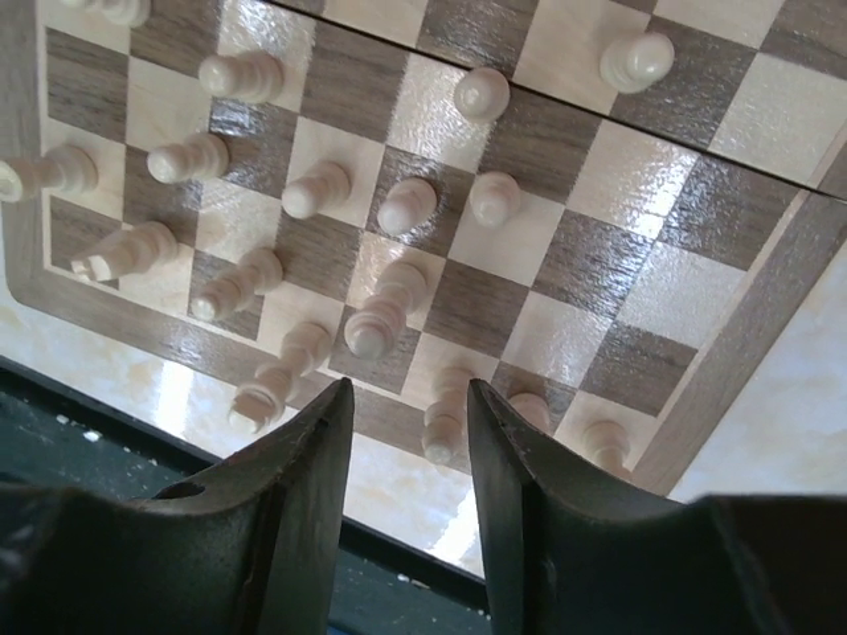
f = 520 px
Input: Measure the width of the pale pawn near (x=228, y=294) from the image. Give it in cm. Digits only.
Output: 1.2
